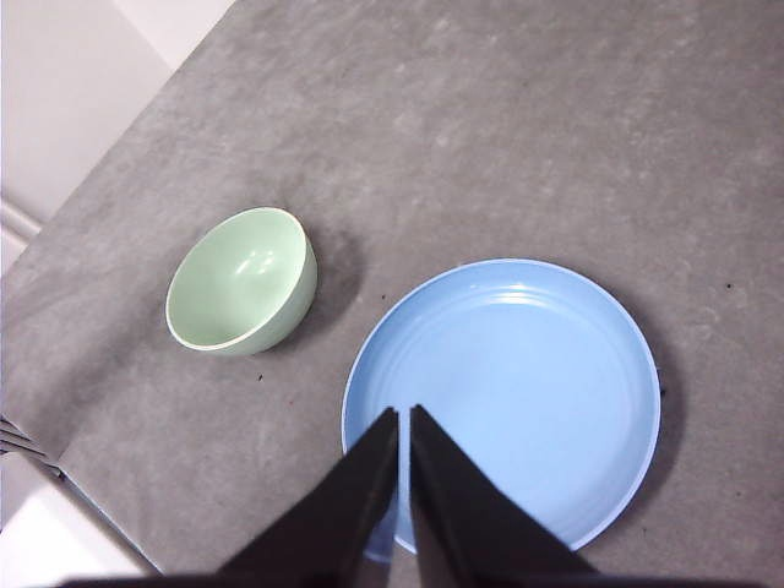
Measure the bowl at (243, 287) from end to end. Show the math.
True size ≈ 12.8 cm
Edges: (185, 346), (302, 229)
Size in the image = √((302 − 185)² + (346 − 229)²) = 165 px
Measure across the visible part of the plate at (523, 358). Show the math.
True size ≈ 19.3 cm
Edges: (343, 406), (659, 403)
Size in the image = √((659 − 343)² + (406 − 403)²) = 316 px
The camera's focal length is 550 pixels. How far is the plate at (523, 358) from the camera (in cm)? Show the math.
Depth = focal length × true size ÷ size in the image = 550 × 19.3 ÷ 316 = 33.6 cm
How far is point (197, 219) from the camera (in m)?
0.601
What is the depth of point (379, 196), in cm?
50.6
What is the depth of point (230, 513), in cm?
39.7
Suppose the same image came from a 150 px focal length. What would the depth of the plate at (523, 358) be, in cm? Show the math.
Depth = focal length × true size ÷ size in the image = 150 × 19.3 ÷ 316 = 9.2 cm
